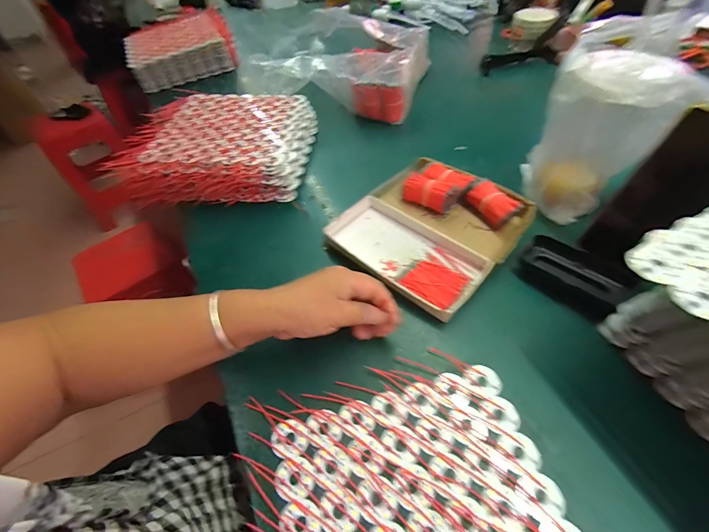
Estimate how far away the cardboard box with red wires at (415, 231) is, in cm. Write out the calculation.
Edge pixels: (323, 232), (535, 208)
Physical size ≈ 27.5 cm
Size in the image = √((535 − 323)² + (232 − 208)²) = 213 px
Focal length ≈ 330 px
Depth = focal length × physical size ÷ size in the image = 330 × 27.5 ÷ 213 = 42.6 cm
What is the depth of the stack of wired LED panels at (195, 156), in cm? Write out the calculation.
Edge pixels: (102, 164), (308, 161)
Physical size ≈ 35.4 cm
Size in the image = √((308 − 102)² + (164 − 161)²) = 206 px
Depth = focal length × physical size ÷ size in the image = 330 × 35.4 ÷ 206 = 56.7 cm
